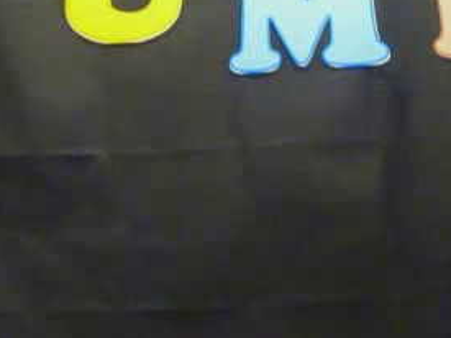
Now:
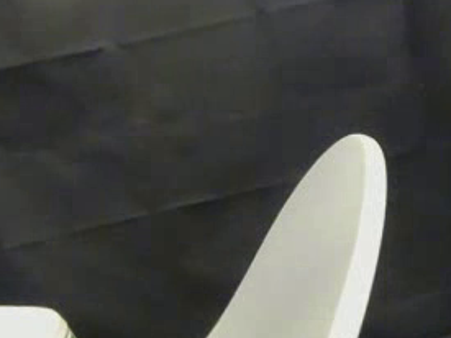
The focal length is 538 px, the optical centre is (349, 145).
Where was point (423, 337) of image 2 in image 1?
out of view
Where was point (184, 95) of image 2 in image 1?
[161, 212]
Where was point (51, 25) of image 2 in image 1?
[53, 125]
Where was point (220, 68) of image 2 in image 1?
[199, 191]
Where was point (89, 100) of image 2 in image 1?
[74, 201]
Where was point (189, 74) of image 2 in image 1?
[169, 193]
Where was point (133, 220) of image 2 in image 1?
[95, 316]
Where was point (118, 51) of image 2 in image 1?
[108, 161]
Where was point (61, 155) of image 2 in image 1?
[41, 245]
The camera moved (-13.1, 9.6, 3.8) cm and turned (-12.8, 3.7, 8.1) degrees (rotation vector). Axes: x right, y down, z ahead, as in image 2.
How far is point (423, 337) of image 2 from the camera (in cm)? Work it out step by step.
Match in image 1: out of view, so can't triangulate
Estimated depth ≈ 126.4 cm
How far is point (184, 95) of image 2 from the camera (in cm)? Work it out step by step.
Match in image 1: (161, 212)
Lens distortion: too large to triangulate
Estimated depth ≈ 105.2 cm
